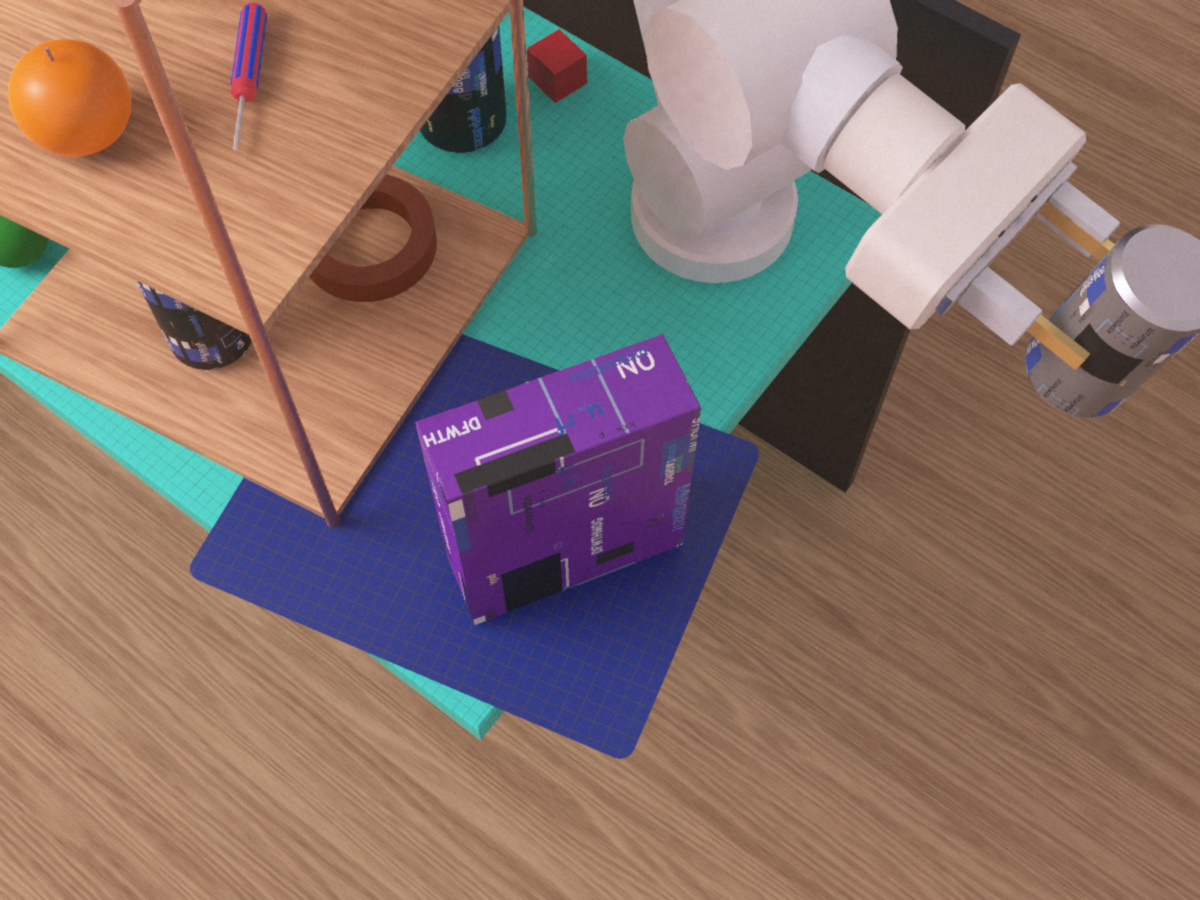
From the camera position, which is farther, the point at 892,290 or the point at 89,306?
the point at 89,306

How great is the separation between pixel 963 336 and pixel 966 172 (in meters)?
1.216

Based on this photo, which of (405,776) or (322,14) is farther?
(405,776)

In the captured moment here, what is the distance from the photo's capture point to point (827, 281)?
1143mm

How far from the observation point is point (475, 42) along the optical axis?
2.977 ft

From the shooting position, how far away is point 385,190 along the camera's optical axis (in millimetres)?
1143

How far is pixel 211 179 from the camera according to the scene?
85.5 cm

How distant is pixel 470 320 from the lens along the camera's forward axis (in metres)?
1.121

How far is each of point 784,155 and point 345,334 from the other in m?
0.371

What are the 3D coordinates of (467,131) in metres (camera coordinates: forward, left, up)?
(1.173, 0.112, 0.269)

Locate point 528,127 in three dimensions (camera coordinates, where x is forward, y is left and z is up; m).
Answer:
(1.042, 0.054, 0.242)

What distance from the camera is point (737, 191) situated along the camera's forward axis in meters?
1.054

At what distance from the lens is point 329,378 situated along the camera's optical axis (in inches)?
42.83

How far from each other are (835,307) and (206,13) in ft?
2.732

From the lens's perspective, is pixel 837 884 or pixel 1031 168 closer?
pixel 1031 168

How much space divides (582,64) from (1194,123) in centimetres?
134.1

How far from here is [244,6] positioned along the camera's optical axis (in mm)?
903
